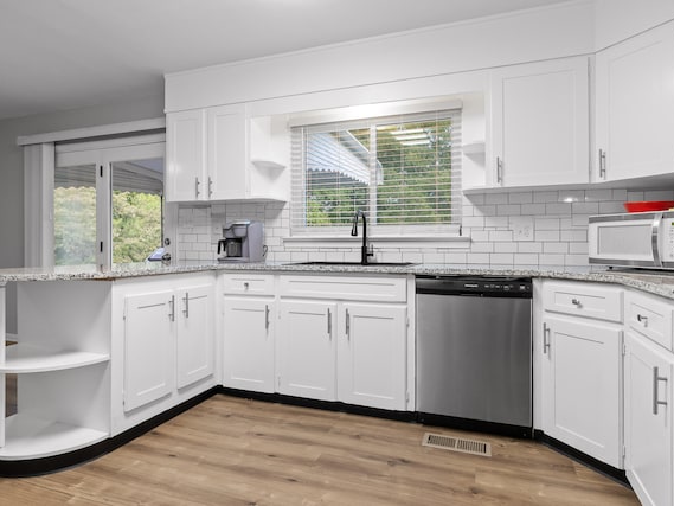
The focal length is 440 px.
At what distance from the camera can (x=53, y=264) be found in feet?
15.8

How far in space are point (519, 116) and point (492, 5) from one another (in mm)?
683

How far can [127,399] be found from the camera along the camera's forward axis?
7.84ft

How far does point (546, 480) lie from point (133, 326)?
7.23ft

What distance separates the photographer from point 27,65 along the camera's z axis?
143 inches

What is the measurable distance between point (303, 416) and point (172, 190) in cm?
214

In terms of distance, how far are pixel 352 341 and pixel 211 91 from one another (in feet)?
7.51

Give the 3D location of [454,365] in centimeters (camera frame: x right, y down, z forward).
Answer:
(67, 64, 254)

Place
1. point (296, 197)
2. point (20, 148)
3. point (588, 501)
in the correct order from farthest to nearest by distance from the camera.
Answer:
1. point (20, 148)
2. point (296, 197)
3. point (588, 501)

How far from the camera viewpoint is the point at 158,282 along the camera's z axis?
2.63 m

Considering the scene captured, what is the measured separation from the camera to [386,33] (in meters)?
3.03

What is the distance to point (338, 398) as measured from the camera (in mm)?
2838

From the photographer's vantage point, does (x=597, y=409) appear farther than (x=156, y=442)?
No

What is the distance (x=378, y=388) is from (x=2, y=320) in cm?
200

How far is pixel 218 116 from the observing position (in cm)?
353

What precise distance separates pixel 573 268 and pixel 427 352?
1.07 metres

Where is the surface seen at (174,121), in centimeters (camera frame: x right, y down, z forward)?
(-134, -109, 369)

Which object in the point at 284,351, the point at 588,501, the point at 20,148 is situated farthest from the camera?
the point at 20,148

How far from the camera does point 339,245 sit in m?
3.52

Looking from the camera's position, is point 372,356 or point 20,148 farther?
point 20,148

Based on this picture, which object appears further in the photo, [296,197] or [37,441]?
[296,197]

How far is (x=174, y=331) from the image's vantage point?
2755 millimetres

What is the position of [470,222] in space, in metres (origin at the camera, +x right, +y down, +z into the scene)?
(0.95, -0.22, 3.15)
